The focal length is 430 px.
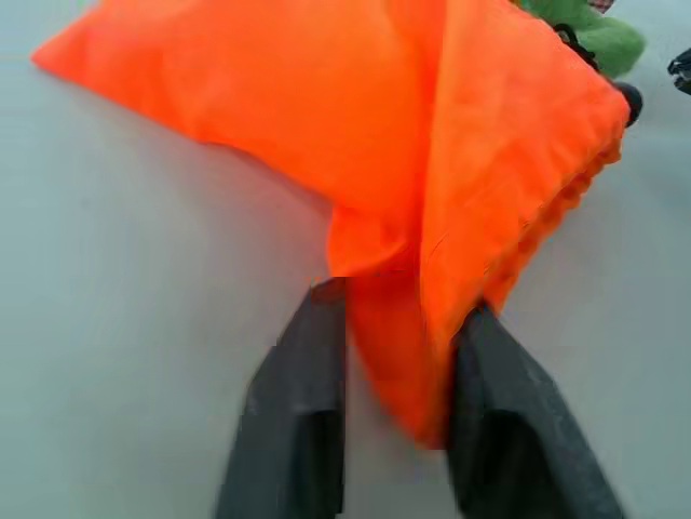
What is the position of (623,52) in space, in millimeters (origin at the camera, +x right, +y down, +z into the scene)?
(116, -87, 177)

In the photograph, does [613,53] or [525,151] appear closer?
[525,151]

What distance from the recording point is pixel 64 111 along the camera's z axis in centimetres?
13.2

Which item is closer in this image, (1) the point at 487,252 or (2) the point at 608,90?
(1) the point at 487,252

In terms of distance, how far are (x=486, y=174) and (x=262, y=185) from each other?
66mm

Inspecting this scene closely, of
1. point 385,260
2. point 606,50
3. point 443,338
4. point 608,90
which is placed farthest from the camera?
point 606,50

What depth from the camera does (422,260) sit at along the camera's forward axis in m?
0.080

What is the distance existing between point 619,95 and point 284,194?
101mm

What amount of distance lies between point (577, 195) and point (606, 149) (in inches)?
0.59

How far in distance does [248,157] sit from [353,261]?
0.181ft

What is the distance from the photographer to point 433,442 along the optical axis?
0.251 ft

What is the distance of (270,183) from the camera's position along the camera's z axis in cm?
12.7

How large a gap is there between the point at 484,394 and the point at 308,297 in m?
0.035

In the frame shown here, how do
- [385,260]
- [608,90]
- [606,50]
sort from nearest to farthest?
[385,260] → [608,90] → [606,50]

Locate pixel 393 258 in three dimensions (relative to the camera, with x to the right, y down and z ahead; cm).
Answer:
(1.0, 0.0, 9.3)

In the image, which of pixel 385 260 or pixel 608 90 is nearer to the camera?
pixel 385 260

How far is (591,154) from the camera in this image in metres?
0.108

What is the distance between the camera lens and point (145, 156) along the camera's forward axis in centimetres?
12.8

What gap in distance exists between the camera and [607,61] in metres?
0.176

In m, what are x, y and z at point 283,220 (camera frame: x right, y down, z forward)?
(-0.018, -0.011, 0.120)

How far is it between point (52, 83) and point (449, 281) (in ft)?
0.468

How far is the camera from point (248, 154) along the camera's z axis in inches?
5.20

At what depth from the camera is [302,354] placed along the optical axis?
0.069 metres
